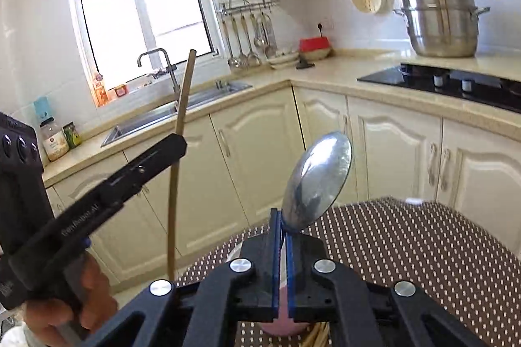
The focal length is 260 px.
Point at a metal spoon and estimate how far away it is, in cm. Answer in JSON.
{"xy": [318, 177], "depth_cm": 10.3}
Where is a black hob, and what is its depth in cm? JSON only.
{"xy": [467, 90], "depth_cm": 55.1}
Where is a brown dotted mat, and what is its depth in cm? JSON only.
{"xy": [426, 269], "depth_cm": 27.9}
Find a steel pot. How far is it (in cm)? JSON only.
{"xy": [440, 19], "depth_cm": 61.2}
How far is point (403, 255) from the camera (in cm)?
31.3
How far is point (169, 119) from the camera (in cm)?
101.0
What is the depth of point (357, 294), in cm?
6.5
